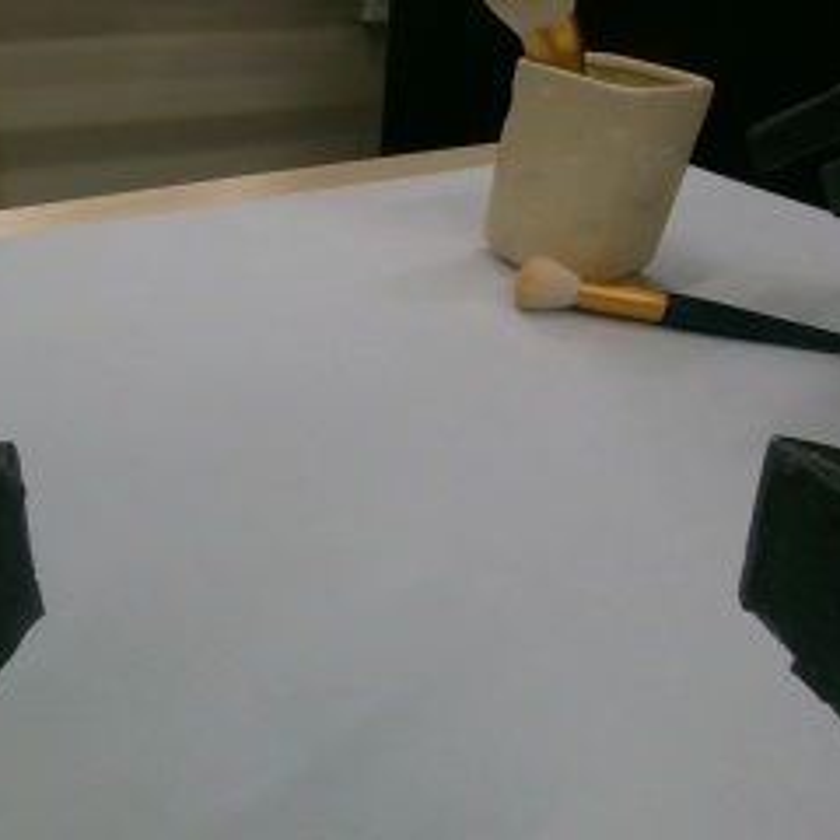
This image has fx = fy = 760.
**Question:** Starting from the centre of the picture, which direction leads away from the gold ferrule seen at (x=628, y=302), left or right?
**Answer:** left

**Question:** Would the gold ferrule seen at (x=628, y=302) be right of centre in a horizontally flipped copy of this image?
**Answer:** no

